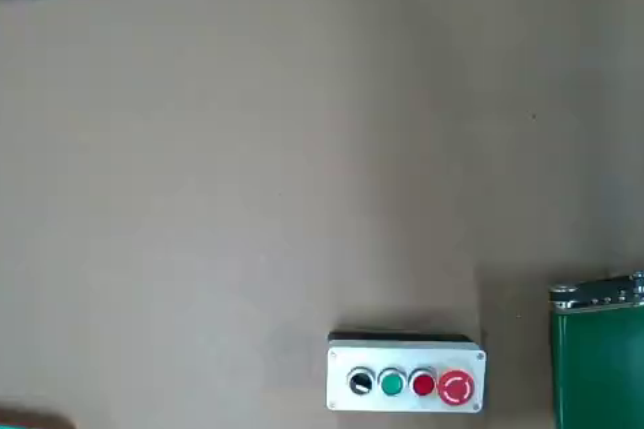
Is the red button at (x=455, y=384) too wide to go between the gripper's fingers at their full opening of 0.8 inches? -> yes
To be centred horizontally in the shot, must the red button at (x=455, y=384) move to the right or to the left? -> left
